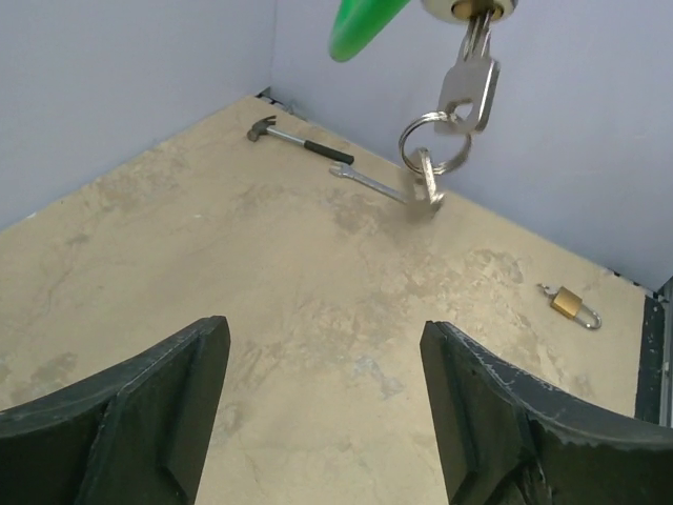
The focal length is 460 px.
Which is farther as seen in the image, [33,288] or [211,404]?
[33,288]

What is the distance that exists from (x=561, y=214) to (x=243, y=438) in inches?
22.01

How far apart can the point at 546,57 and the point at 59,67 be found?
575 mm

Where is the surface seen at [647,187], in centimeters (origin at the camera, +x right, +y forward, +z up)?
(42.1, 60.0, 8.8)

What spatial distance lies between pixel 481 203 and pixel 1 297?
2.151 feet

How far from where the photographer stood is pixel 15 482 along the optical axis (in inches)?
2.11

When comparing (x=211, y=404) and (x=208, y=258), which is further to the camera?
(x=208, y=258)

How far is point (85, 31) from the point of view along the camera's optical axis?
49.2 cm

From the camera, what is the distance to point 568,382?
50.5 cm

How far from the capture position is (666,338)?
58.2cm

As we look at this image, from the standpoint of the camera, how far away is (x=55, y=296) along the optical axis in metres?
0.471

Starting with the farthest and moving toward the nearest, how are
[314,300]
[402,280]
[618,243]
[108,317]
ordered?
[618,243] → [402,280] → [314,300] → [108,317]

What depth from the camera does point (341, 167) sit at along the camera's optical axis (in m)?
0.698

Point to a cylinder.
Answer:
(464, 8)

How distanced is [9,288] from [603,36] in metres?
0.719

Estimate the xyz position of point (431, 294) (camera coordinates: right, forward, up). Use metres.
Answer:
(0.118, 0.559, -0.051)

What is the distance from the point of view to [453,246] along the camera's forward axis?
62.4 centimetres

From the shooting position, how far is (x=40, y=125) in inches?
19.69
